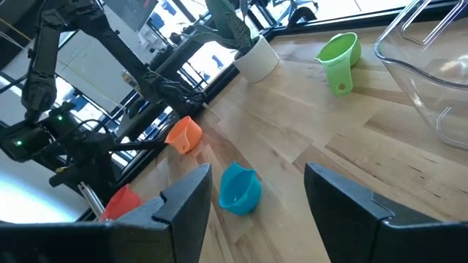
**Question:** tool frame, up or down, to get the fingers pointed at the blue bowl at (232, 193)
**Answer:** To aim directly at the blue bowl at (232, 193), the end effector must shift, in its own frame, down.

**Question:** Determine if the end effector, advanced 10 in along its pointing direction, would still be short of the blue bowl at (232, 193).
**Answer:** no

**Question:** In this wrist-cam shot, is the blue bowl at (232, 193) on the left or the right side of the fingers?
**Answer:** For alignment with the blue bowl at (232, 193), the direction of travel is left.

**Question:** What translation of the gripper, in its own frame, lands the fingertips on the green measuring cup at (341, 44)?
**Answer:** The TCP reaches the green measuring cup at (341, 44) after a tool-frame translation of 6.2 in to the right, 2.2 in up and 12.5 in forward.

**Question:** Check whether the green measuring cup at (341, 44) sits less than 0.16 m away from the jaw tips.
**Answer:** no

